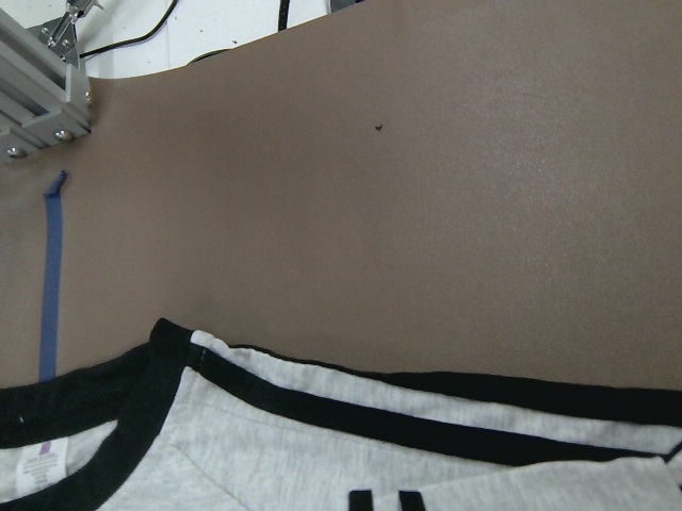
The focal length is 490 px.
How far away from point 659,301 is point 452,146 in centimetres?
10.4

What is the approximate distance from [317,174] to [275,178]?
22 millimetres

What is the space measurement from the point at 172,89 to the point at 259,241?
0.375 ft

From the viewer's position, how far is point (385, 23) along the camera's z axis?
0.846 ft

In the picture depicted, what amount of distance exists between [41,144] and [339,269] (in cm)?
19.8

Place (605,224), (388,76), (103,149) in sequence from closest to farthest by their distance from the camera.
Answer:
(605,224)
(388,76)
(103,149)

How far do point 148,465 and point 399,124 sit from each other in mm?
191

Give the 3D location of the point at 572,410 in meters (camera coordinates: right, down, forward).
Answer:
(0.082, 0.056, 0.175)

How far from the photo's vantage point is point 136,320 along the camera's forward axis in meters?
0.241

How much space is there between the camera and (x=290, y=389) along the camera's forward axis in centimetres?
20.4

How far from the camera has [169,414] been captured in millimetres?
214

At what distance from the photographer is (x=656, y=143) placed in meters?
0.201

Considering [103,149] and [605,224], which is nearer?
[605,224]

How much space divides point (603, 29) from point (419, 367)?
0.572 feet

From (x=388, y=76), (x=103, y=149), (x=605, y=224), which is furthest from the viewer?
(x=103, y=149)

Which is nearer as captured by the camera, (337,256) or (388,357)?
(388,357)

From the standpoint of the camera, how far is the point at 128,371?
22.6 cm

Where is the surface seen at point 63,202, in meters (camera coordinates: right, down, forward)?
(-0.158, -0.029, 0.278)

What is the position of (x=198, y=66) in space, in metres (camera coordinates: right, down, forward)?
(-0.083, -0.108, 0.283)

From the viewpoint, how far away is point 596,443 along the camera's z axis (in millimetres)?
169

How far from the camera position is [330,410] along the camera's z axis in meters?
0.198

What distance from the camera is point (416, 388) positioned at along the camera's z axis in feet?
0.638
